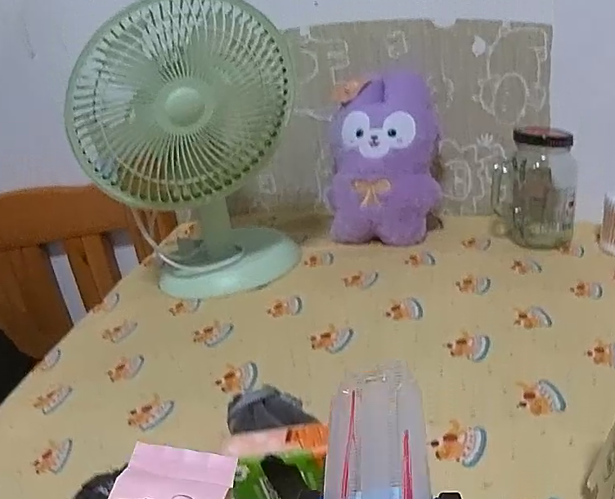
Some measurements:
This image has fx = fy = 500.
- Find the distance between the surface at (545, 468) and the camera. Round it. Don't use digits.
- ten inches
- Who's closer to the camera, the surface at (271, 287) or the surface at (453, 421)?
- the surface at (453, 421)
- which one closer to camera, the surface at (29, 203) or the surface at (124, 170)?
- the surface at (124, 170)
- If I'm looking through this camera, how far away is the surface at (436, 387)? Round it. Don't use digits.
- fourteen inches
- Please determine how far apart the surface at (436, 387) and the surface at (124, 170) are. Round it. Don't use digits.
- thirteen inches
